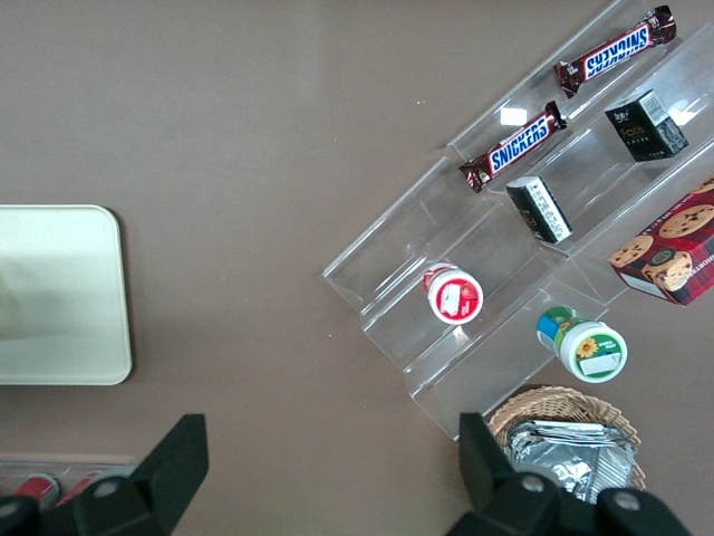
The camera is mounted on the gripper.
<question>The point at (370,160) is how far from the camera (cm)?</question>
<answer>58.2 cm from the camera.</answer>
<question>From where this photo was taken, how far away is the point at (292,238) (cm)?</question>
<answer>Looks like 60.0 cm.</answer>
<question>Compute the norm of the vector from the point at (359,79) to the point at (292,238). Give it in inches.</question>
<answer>It's about 8.8 in.</answer>
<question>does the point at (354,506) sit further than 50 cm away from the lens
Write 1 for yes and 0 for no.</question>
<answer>1</answer>
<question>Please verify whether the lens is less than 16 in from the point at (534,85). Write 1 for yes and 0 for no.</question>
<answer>0</answer>
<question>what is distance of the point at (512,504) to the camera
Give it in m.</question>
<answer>0.093 m, roughly.</answer>
